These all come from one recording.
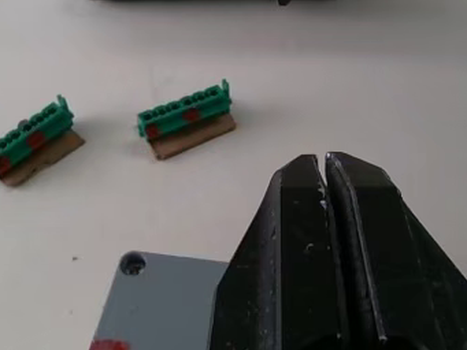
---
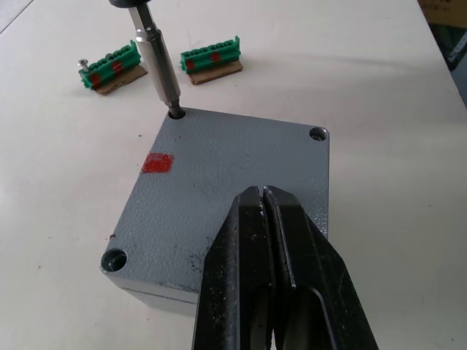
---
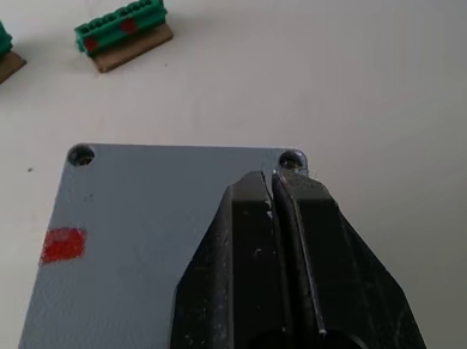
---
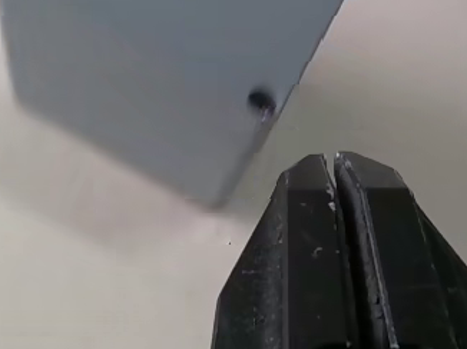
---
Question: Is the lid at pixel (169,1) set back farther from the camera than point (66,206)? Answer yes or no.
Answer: No

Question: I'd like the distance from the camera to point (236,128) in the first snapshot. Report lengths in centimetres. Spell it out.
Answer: Twenty-eight centimetres

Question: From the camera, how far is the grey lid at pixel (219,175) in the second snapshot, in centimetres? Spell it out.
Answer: Eleven centimetres

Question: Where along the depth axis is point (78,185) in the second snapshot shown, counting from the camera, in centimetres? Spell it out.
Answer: Seventeen centimetres

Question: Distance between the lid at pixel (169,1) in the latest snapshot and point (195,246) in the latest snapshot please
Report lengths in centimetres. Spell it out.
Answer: Seven centimetres

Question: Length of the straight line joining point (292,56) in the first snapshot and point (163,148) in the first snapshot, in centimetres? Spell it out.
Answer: Ten centimetres

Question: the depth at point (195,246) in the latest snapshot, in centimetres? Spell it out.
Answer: Seventeen centimetres

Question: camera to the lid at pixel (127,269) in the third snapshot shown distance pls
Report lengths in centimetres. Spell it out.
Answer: Twelve centimetres

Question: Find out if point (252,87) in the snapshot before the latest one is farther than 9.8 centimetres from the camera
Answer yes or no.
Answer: Yes

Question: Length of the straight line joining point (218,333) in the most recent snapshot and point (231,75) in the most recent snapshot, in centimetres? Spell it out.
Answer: Eight centimetres

